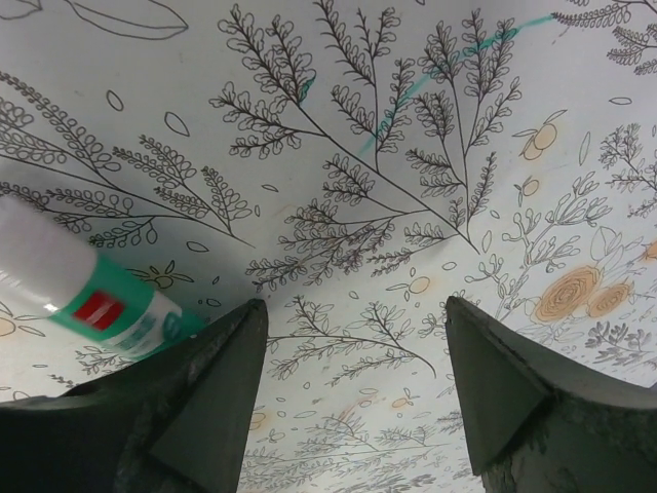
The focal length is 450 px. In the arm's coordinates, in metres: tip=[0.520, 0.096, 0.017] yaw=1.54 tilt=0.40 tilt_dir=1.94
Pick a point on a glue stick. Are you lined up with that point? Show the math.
Glue stick: pixel (12, 252)
Spot straight below the gripper: (342, 282)
Offset right in the image ≈ -0.079 m
Offset up in the image ≈ 0.051 m
Image right, in the arm's axes = (cos(yaw), sin(yaw)) = (cos(1.54), sin(1.54)) = (0.031, 1.000)
Image up, in the arm's axes = (-sin(yaw), cos(yaw)) = (-1.000, 0.031)
Move = offset right × image right + offset up × image up = -0.079 × (0.031, 1.000) + 0.051 × (-1.000, 0.031) = (-0.053, -0.077) m
New position = tip + move = (0.520, 0.096) + (-0.053, -0.077) = (0.467, 0.019) m
Length of the move = √((-0.053)² + (-0.077)²) = 0.093 m
Lined up (within 0.02 m)? 0.093 ≥ 0.02, so no
